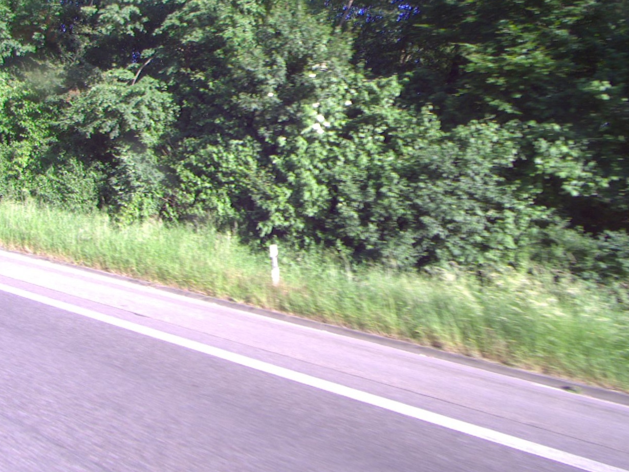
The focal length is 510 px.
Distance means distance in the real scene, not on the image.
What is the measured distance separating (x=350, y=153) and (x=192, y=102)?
574cm

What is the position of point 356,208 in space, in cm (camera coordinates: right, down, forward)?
(94, -60, 1172)

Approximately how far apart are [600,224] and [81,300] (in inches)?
434

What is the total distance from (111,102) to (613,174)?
12719 mm

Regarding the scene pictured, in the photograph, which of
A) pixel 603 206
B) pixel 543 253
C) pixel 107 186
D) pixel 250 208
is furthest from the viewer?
pixel 107 186

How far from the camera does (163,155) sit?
1566 cm

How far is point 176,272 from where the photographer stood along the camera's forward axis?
33.0ft

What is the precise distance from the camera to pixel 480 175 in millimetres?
11086

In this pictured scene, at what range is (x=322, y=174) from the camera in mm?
12420

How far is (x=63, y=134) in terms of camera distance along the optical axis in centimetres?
1807

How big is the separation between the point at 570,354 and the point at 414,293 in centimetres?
229

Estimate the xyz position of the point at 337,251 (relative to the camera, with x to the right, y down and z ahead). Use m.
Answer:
(0.57, 0.37, 13.11)

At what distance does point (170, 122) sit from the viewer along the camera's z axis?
15.4 metres

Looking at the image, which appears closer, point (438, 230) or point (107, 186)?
point (438, 230)

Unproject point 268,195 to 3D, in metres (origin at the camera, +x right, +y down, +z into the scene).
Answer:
(-1.21, -1.03, 13.14)

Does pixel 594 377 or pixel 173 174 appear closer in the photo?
pixel 594 377

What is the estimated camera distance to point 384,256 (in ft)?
37.5

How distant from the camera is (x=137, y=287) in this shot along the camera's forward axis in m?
9.83

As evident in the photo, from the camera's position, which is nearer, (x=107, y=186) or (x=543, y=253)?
(x=543, y=253)

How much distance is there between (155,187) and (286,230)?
481 cm

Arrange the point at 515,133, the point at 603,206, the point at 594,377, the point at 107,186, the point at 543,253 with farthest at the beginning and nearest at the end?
the point at 107,186
the point at 603,206
the point at 515,133
the point at 543,253
the point at 594,377

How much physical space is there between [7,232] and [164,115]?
18.5 feet

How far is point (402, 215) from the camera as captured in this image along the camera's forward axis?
11579mm
